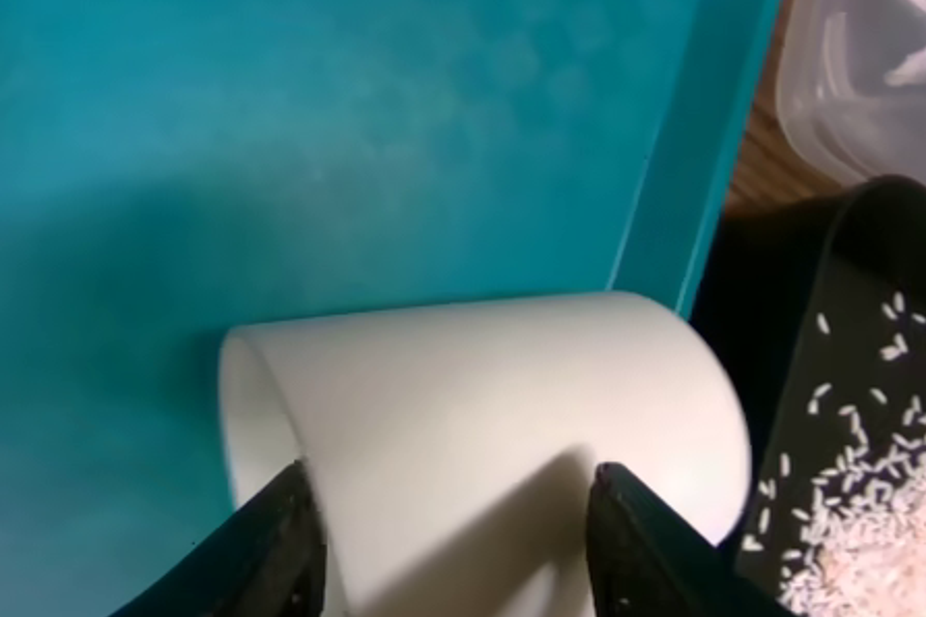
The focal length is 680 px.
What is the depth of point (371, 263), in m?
0.154
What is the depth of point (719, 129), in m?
0.176
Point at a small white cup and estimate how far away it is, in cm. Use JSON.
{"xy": [483, 398], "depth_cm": 9.9}
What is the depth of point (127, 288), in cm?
13.6
